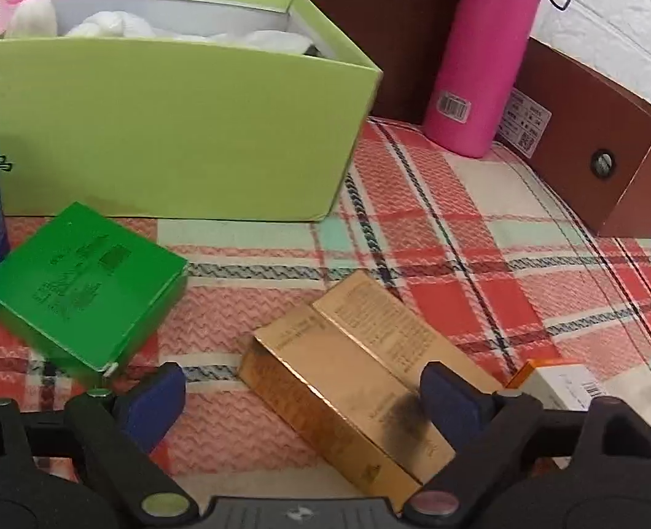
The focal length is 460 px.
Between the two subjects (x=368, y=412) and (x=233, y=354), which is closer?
(x=368, y=412)

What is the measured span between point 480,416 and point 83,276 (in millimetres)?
137

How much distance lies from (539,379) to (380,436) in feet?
0.234

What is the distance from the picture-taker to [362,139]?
0.322 meters

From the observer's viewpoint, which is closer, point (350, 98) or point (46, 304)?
point (46, 304)

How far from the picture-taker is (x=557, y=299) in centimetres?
26.2

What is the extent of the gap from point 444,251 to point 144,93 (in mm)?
181

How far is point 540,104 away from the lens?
1.223 feet

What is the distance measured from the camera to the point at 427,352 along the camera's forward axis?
0.172m

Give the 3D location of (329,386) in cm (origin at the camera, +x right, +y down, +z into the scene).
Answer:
(0.2, 4.0, 14.9)

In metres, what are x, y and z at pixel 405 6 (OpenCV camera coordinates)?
(0.067, -0.208, 0.324)

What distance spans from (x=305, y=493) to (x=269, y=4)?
29.8cm

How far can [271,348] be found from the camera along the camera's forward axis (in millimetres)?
153

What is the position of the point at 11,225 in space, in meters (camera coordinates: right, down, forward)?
(-0.146, -0.018, 0.177)

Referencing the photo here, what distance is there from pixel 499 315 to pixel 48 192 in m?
0.235

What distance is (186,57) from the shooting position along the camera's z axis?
0.152m

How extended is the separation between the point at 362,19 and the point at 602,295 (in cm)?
27.4

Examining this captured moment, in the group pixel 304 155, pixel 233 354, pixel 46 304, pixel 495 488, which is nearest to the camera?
pixel 495 488

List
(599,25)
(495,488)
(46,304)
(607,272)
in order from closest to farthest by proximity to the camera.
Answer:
(495,488) < (46,304) < (607,272) < (599,25)

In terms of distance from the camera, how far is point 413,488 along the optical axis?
0.435 feet

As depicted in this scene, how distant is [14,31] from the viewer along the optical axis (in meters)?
0.124

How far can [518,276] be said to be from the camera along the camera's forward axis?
26.5cm

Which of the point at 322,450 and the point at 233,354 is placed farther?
the point at 233,354
